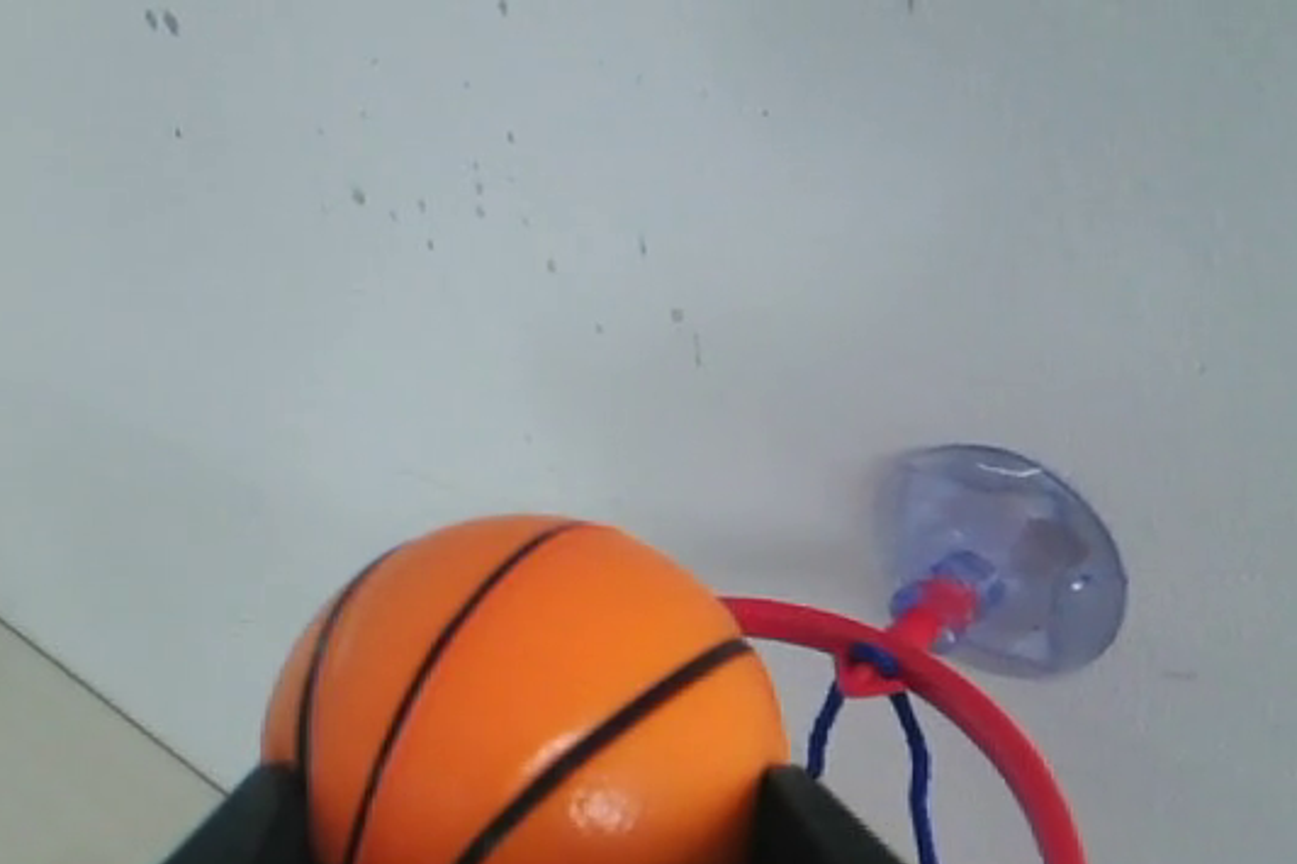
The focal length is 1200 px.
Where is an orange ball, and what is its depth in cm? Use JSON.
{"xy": [529, 724], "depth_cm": 10.6}
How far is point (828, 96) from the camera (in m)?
0.174
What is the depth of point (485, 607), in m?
0.113
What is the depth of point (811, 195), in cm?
18.3
